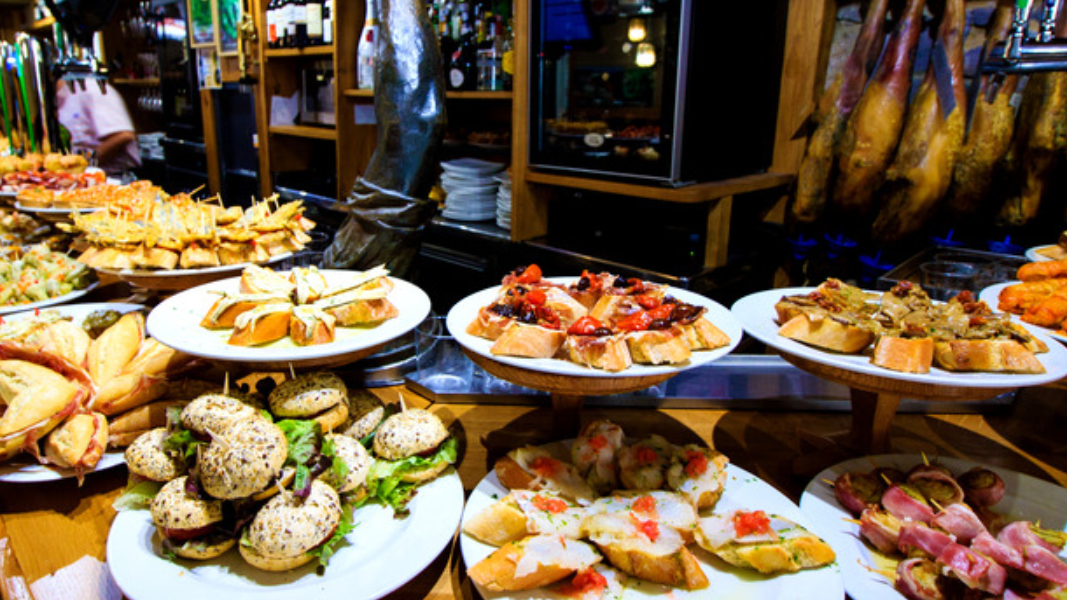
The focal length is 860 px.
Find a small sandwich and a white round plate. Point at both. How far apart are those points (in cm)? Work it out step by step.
Small sandwich: pixel (294, 529), depth ≈ 72.1 cm
White round plate: pixel (296, 588), depth ≈ 71.7 cm
Difference across the image ≈ 4.9 cm
Depth difference = 72.1 − 71.7 = 0.4 cm
Total distance = √(difference across the image² + depth difference²) = √(4.9² + 0.4²) = 4.9 cm
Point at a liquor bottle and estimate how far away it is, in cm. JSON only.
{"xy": [368, 44], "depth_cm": 247.2}
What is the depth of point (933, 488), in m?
0.800
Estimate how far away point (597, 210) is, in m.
2.232
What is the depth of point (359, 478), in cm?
79.0
